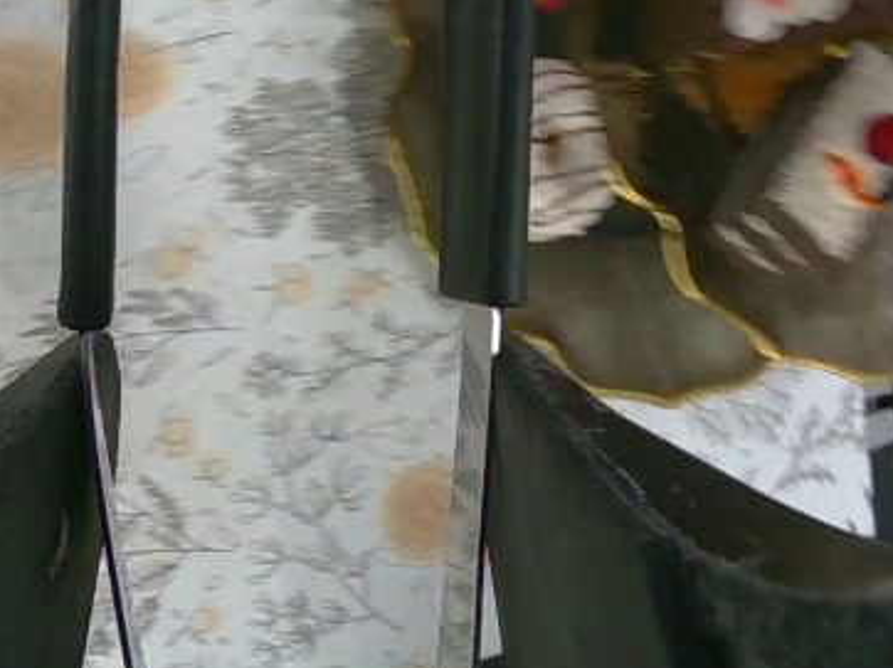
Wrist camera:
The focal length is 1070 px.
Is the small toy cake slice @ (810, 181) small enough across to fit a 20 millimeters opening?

No.

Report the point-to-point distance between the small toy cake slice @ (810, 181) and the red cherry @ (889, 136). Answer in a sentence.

The direct distance between the small toy cake slice @ (810, 181) and the red cherry @ (889, 136) works out to 24 millimeters.

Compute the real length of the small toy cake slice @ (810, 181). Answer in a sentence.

The object referred to as the small toy cake slice @ (810, 181) is roughly 69 millimeters long.

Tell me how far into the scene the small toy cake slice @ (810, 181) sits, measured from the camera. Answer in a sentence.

The z-distance from the camera to the small toy cake slice @ (810, 181) is 280 millimeters.

